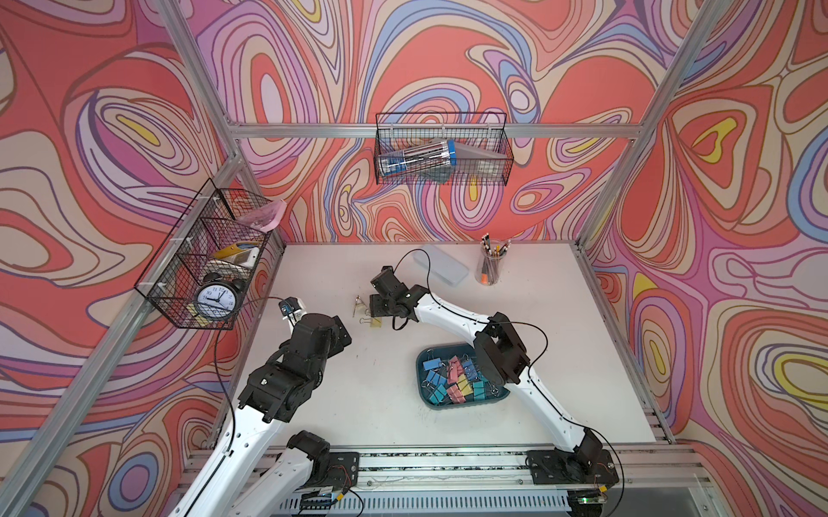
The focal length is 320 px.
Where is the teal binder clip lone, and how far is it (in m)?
(438, 395), 0.841 m
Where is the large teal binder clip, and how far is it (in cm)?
(478, 388), 85.7 cm
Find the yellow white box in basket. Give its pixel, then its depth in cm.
(245, 253), 75.9 cm
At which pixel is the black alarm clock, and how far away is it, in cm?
(216, 298), 68.7 cm
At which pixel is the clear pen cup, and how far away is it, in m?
(490, 260), 1.015 m
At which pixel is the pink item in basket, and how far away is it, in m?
(265, 216), 0.789 m
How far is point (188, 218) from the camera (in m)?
0.756
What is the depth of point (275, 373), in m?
0.488
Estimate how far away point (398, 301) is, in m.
0.761
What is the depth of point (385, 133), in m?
0.896
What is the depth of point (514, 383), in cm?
63.5
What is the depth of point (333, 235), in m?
1.242
